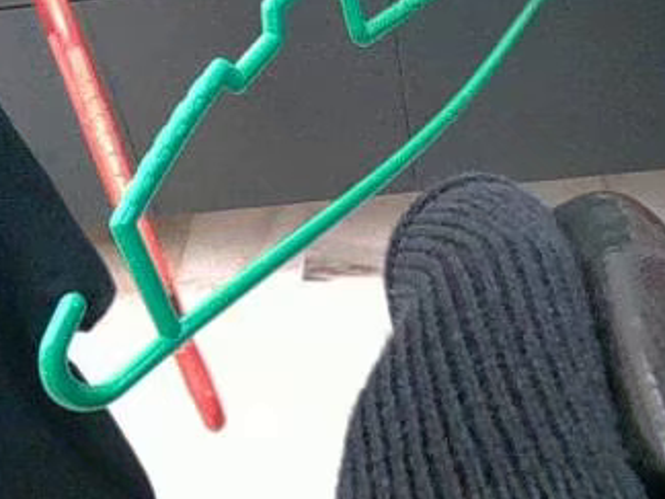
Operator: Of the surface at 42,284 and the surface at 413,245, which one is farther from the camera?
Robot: The surface at 42,284
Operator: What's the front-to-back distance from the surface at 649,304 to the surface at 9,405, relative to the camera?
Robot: 19.3 inches
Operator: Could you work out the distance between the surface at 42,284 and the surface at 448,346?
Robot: 21.0 inches
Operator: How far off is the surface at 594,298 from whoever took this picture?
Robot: 2.6 inches
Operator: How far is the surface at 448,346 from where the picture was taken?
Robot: 2.5 inches
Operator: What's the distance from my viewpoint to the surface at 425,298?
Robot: 2.6 inches
